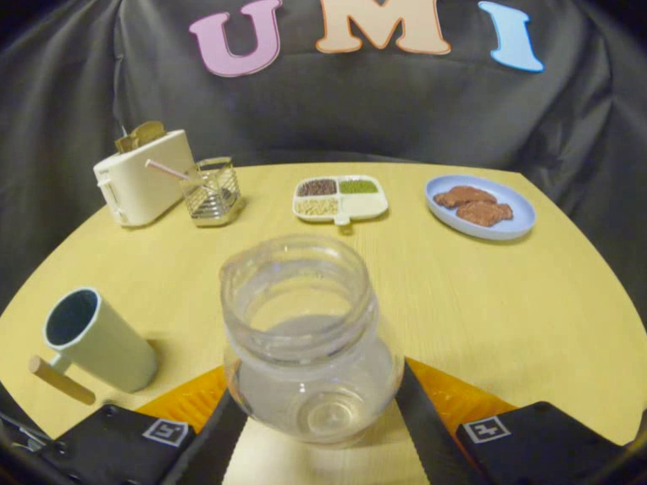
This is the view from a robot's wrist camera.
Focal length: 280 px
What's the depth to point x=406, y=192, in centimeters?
About 48.5 cm
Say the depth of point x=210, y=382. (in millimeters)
About 111 mm
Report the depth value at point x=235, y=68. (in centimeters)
About 64.0 cm
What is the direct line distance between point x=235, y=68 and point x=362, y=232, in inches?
About 27.7 in
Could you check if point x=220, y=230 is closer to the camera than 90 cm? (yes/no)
Yes
